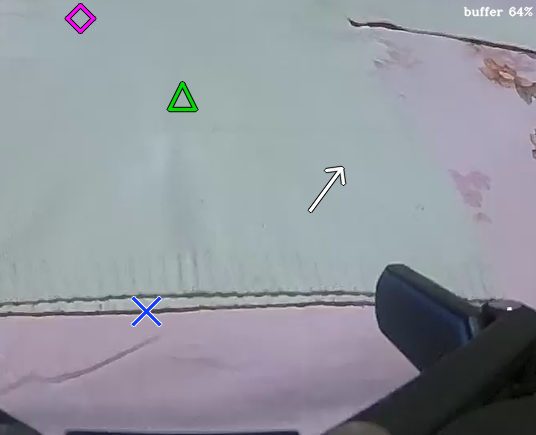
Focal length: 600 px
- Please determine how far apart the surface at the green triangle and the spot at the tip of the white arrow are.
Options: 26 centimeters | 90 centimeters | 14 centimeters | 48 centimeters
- 14 centimeters
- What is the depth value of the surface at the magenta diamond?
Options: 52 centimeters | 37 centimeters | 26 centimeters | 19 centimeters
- 52 centimeters
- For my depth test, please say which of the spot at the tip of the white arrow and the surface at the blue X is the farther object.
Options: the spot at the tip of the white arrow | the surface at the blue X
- the spot at the tip of the white arrow
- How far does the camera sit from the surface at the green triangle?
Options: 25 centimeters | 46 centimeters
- 46 centimeters
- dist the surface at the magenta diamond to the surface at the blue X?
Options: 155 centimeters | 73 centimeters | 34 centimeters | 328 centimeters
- 34 centimeters
